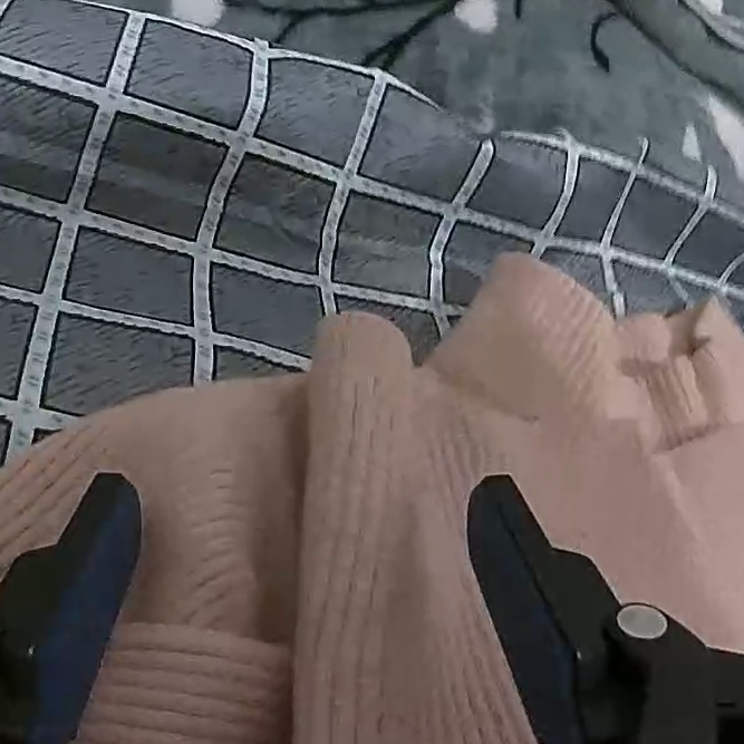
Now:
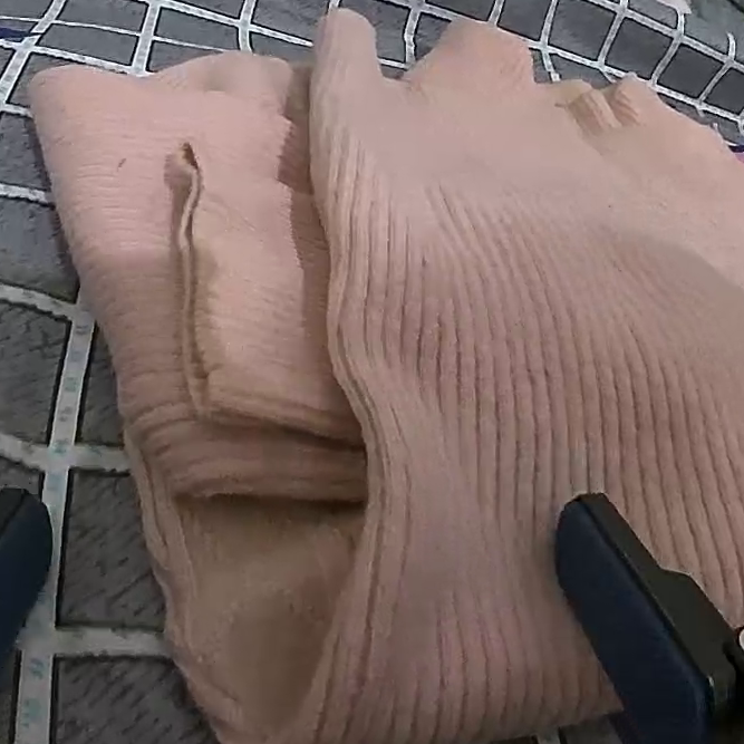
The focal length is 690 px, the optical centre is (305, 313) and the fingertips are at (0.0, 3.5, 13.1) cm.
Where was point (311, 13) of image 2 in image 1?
[298, 231]
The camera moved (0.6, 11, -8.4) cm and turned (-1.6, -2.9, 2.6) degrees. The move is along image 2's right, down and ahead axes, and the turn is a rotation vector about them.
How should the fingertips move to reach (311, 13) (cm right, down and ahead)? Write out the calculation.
Same point in image 1: (298, 231)
Lens distortion: too large to triangulate
Estimated depth ≈ 30.9 cm
Right of the camera ≈ 0.3 cm
Down from the camera ≈ -14.4 cm
Offset = (right, down, depth) - fingertips = (0.3, -14.4, 30.9) - (0.0, 3.5, 13.1) = (0.3, -17.9, 17.8) cm
Would the fingertips close on that exact spot? no
